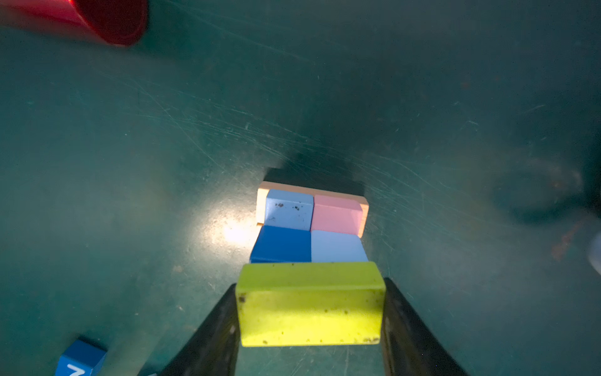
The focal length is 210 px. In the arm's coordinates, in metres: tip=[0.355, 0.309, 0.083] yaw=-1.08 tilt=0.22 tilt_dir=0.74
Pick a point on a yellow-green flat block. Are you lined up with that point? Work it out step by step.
Yellow-green flat block: pixel (310, 305)
Going straight down, the gripper lands at: (299, 292)
Offset right in the picture ≈ 0.004 m
Offset up in the picture ≈ 0.003 m
Picture right, in the arm's axes = (cos(yaw), sin(yaw)) = (cos(-1.08), sin(-1.08)) = (0.471, -0.882)
Picture up, in the arm's axes = (-sin(yaw), cos(yaw)) = (0.882, 0.471)
Move = offset right × picture right + offset up × picture up = 0.004 × (0.471, -0.882) + 0.003 × (0.882, 0.471) = (0.005, -0.002) m
New position = tip + move = (0.355, 0.309) + (0.005, -0.002) = (0.360, 0.307) m
Distance to move = √(0.005² + (-0.002)²) = 0.005 m
Lined up (within 0.02 m)? 0.005 < 0.02, so yes
